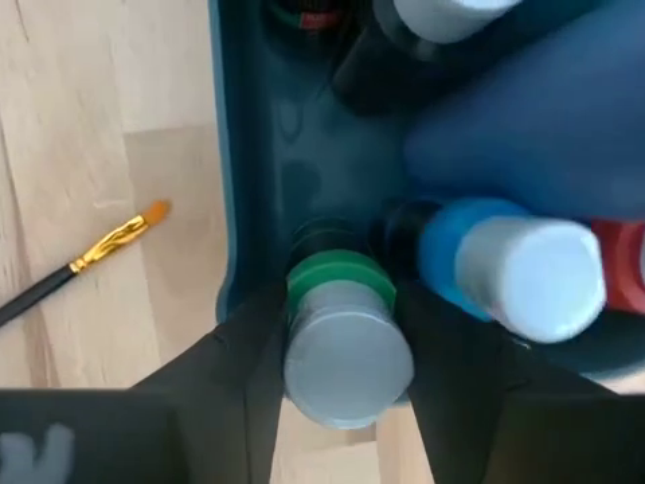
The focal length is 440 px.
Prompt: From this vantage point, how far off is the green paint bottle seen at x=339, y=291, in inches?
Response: I'd estimate 3.8 inches.

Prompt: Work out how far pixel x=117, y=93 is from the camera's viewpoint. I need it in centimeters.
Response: It's roughly 17.5 centimeters from the lens.

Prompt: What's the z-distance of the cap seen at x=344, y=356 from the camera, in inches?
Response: About 3.5 inches.

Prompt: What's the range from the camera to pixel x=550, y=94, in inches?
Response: It's roughly 3.4 inches from the lens.

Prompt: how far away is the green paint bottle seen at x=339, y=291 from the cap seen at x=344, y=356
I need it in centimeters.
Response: ~1.6 centimeters

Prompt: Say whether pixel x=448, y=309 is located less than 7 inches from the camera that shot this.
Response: Yes.

